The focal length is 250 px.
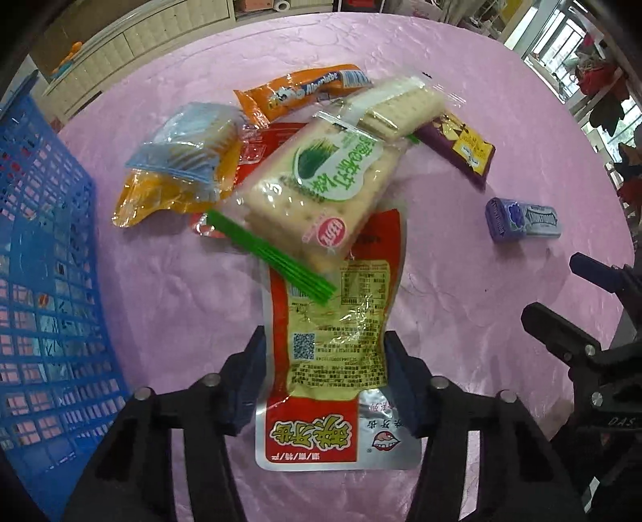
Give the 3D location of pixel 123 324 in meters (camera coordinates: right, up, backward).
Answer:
(-0.074, -0.020, -0.066)

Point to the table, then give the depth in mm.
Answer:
[462,305], 76 mm

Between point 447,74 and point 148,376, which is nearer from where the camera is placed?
point 148,376

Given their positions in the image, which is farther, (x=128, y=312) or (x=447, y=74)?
(x=447, y=74)

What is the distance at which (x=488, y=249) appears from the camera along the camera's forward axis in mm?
83

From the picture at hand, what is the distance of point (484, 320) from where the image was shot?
0.250 feet

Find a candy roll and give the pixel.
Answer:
(297, 90)

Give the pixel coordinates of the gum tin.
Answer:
(522, 220)

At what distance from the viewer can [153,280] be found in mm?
72

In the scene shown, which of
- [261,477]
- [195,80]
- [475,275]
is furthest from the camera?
[195,80]

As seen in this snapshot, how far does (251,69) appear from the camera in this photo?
4.18 inches

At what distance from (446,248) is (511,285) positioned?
0.117ft

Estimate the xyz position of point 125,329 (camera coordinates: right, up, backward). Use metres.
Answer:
(-0.073, -0.022, -0.066)

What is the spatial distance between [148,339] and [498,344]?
0.421 ft

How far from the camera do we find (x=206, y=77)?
10.4 centimetres

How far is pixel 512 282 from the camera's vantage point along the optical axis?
81mm

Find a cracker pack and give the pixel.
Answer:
(317,181)

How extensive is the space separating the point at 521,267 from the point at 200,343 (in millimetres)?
128

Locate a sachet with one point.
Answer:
(333, 353)

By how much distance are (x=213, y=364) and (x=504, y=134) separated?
0.18m

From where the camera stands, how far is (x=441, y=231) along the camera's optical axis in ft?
0.27

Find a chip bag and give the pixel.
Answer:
(462, 147)

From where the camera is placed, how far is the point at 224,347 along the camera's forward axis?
0.07 m
